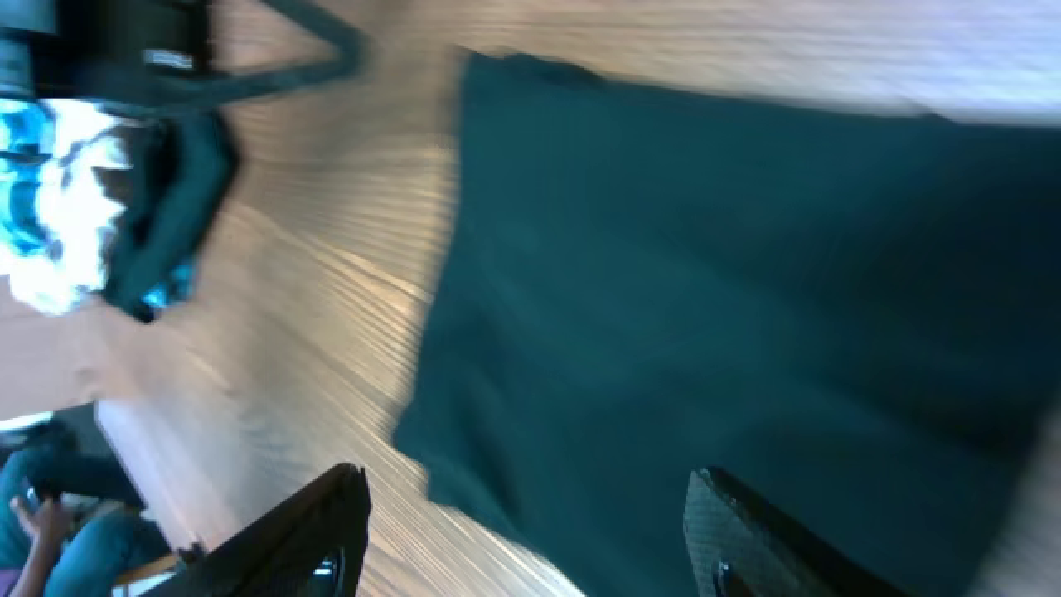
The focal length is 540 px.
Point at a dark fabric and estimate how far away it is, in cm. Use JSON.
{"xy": [750, 296], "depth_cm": 18.4}
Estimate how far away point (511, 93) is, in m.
0.247
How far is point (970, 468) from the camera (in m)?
0.148
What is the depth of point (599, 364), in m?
0.224
